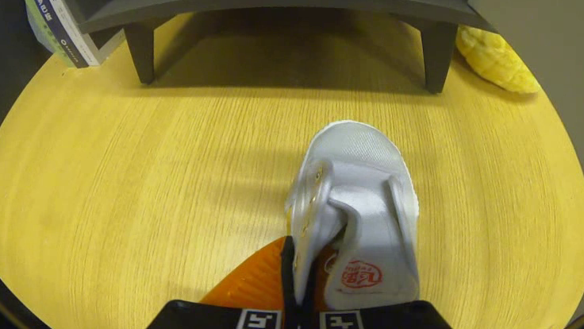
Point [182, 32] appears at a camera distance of 30.7 centimeters.
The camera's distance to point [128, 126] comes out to 23.7 centimeters.
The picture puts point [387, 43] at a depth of 26.0 centimeters.
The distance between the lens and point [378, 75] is 23.8 centimeters.
